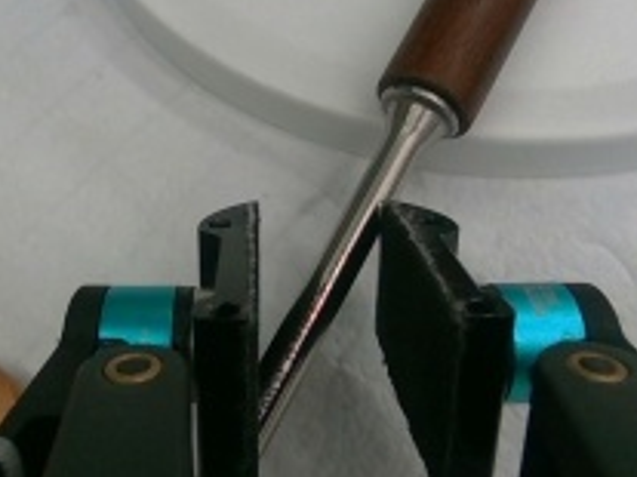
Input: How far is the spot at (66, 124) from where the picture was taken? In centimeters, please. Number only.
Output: 14
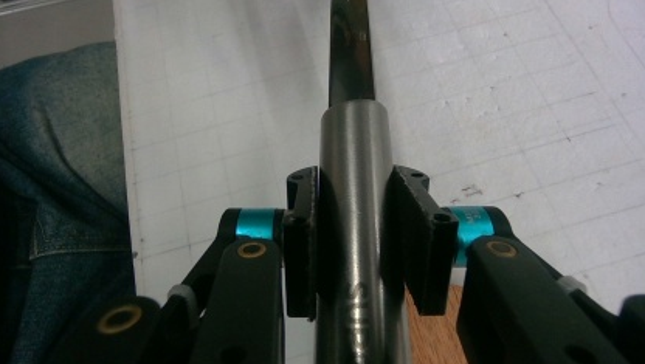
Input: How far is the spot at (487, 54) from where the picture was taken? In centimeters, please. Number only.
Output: 18
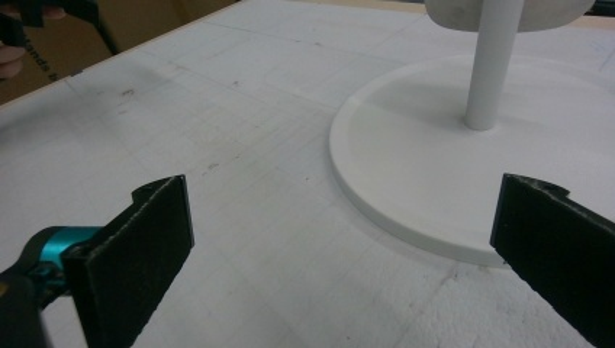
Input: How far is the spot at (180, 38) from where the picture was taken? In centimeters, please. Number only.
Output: 54
